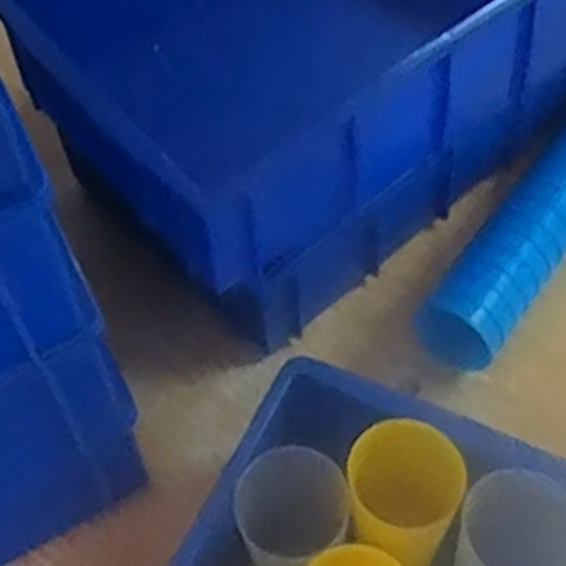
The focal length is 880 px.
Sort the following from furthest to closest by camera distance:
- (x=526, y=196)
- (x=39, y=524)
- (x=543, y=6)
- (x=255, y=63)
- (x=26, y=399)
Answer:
(x=255, y=63), (x=526, y=196), (x=543, y=6), (x=39, y=524), (x=26, y=399)

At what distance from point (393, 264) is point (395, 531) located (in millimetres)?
264

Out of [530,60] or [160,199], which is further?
[530,60]

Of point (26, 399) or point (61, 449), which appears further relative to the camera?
point (61, 449)

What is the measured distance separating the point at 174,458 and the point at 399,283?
9.05 inches

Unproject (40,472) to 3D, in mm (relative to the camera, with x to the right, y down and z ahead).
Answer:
(-139, 108, 509)

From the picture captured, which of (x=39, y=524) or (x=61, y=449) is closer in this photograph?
(x=61, y=449)

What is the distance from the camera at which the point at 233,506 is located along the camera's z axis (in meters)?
0.489

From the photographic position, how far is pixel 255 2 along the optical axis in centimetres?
76.1

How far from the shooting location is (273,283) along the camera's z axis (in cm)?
60.0

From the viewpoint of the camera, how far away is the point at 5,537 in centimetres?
54.7

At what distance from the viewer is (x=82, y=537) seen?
58.1 cm

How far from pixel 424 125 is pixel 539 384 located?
209mm

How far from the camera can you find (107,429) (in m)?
0.517

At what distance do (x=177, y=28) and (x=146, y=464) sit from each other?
36.0 centimetres

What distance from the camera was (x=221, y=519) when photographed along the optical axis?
486 millimetres

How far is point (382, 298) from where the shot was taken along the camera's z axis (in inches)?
27.57

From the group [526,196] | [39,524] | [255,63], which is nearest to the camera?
[39,524]

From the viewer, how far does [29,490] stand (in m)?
0.515

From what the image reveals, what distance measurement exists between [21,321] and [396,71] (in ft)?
0.933

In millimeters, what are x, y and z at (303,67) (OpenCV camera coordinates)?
(18, -191, 771)

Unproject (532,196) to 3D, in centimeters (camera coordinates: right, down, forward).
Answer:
(19.4, -6.7, 68.7)

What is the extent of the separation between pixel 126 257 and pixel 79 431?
320 millimetres
